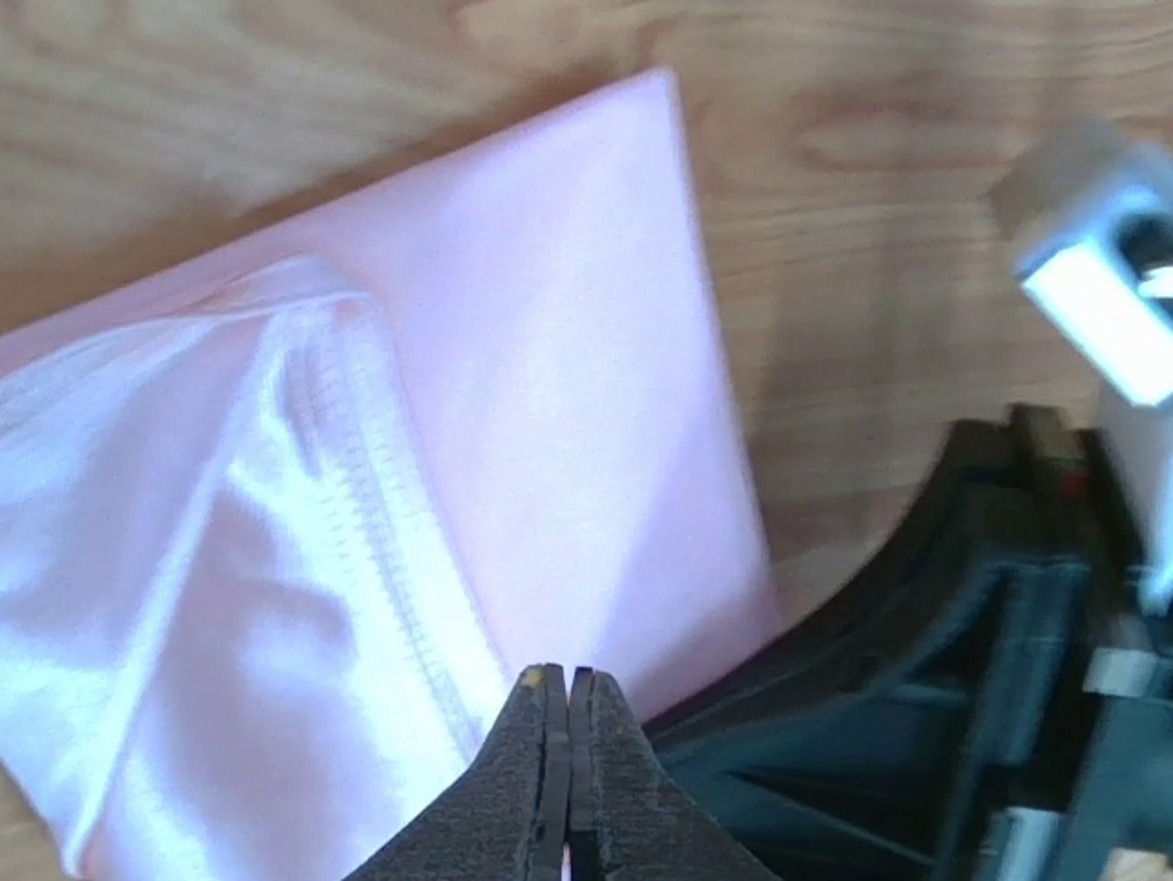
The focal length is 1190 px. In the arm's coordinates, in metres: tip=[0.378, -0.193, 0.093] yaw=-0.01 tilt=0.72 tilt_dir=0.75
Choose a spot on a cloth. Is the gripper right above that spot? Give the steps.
Cloth: at (333, 478)
Spot straight below the gripper: (319, 495)
Error right in the image ≈ 0.003 m
Error up in the image ≈ 0.003 m
Image right, in the arm's axes = (cos(yaw), sin(yaw)) = (cos(-0.01), sin(-0.01)) = (1.000, -0.010)
Image up, in the arm's axes = (-sin(yaw), cos(yaw)) = (0.010, 1.000)
Move = error right · image right + error up · image up = 0.003 · (1.000, -0.010) + 0.003 · (0.010, 1.000) = (0.003, 0.003) m
Goal = tip + move = (0.378, -0.193) + (0.003, 0.003) = (0.381, -0.190) m
Length of the move = √(0.003² + 0.003²) = 0.004 m
Lined up (within 0.02 m)? 0.004 < 0.02, so yes
